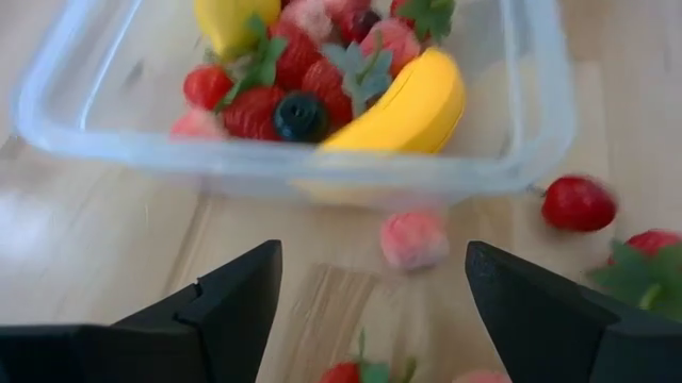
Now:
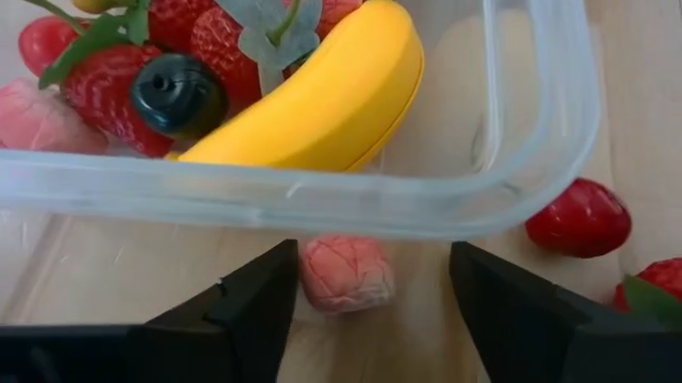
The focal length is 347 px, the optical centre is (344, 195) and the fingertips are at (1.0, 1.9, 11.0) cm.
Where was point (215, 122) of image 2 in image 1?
[323, 136]
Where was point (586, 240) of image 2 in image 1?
[585, 220]
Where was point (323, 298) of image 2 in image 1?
[401, 254]
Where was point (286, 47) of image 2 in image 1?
[365, 85]
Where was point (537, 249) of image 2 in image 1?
[552, 227]
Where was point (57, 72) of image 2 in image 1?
[224, 105]
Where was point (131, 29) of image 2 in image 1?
[262, 74]
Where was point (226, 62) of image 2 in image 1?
[329, 96]
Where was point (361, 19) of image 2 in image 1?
[423, 68]
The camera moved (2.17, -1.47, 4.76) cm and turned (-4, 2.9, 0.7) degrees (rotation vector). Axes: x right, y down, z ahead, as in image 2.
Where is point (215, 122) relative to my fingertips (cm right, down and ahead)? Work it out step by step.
Same point in image 1: (323, 136)
Lens distortion: small
Corrected for the turn = (323, 136) rotated by (4, -2.9, -0.7) degrees = (304, 111)
Disparity in x = 304 - 215 = 89 px
Pixels from centre = 304 - 344 = -40 px
Depth = (focal length * move right - pixels from centre * move ahead) / disparity = (347 * 2.17 - (-40) * 4.76) / 89 = (752.99 - (-190.4)) / 89 = 943.39 / 89 = 10.6 cm
Right of the camera = (x - centre x) * depth / focal length = (215 - 344) * 10.6 / 347 = -3.9 cm
Down from the camera = (y - centre y) * depth / focal length = (122 - 195) * 10.6 / 347 = -2.2 cm
From the fingertips = (right, down, depth) - fingertips = (-3.9, -2.2, 10.6) - (1.0, 1.9, 11.0) = (-4.9, -4.1, -0.4) cm
Is that point where the fingertips would close? no
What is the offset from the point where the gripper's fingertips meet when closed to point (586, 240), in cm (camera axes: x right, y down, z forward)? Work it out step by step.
Same point in image 1: (585, 220)
Lens distortion: small
Corrected for the turn = (585, 220) rotated by (4, -2.9, -0.7) degrees = (559, 193)
Disparity in y = 193 - 240 = -47 px
Pixels from centre = 193 - 195 = -2 px
Depth = (focal length * move down - pixels from centre * move ahead) / disparity = (347 * (-1.47) - (-2) * 4.76) / (-47) = (-510.09 - (-9.52)) / (-47) = -500.57 / (-47) = 10.7 cm
Right of the camera = (x - centre x) * depth / focal length = (586 - 344) * 10.7 / 347 = 7.5 cm
Down from the camera = (y - centre y) * depth / focal length = (240 - 195) * 10.7 / 347 = 1.4 cm
From the fingertips = (right, down, depth) - fingertips = (7.5, 1.4, 10.7) - (1.0, 1.9, 11.0) = (6.5, -0.5, -0.3) cm
Is that point where the fingertips would close? no
